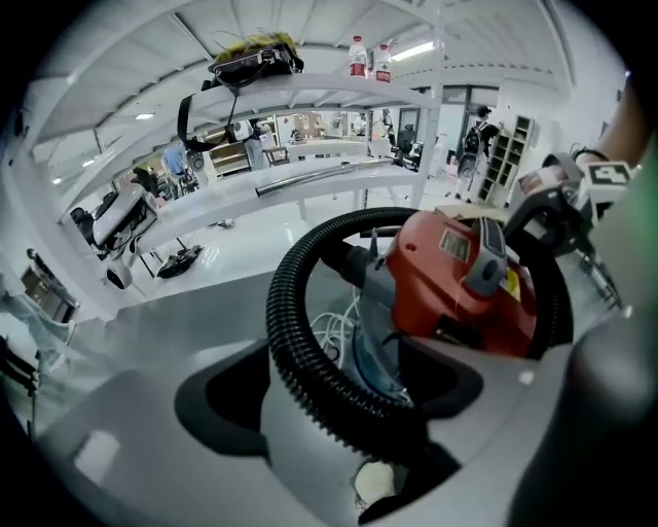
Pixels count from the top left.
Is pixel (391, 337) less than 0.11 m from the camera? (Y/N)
N
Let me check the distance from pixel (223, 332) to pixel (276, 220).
~1.092 m
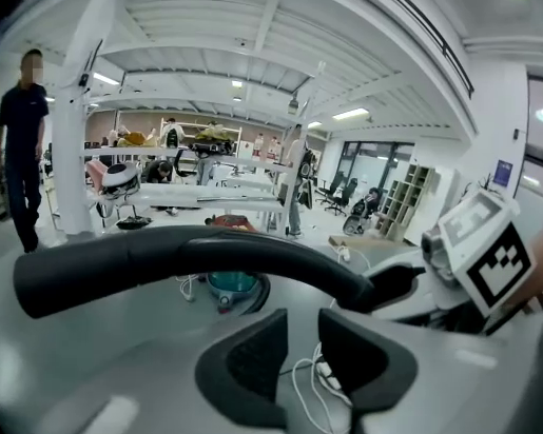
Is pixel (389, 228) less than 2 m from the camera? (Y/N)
N
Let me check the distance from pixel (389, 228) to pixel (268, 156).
~3.143 m
